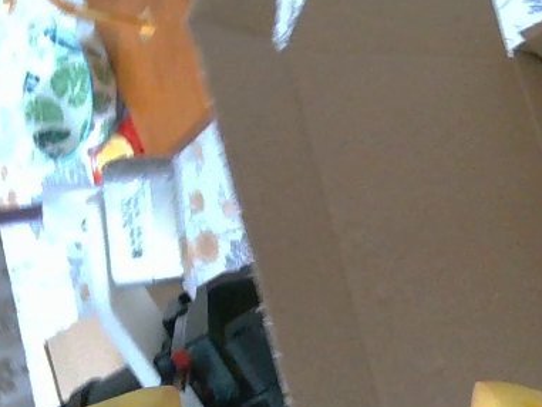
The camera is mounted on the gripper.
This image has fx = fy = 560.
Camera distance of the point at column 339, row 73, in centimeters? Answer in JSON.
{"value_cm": 17.7}
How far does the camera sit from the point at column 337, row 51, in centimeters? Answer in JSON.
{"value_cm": 17.8}
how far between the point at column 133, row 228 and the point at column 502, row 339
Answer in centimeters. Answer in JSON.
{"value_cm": 13.5}
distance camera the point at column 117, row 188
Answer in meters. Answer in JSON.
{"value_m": 0.181}
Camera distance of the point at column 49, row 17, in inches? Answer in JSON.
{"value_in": 24.8}
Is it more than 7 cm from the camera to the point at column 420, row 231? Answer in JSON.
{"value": true}
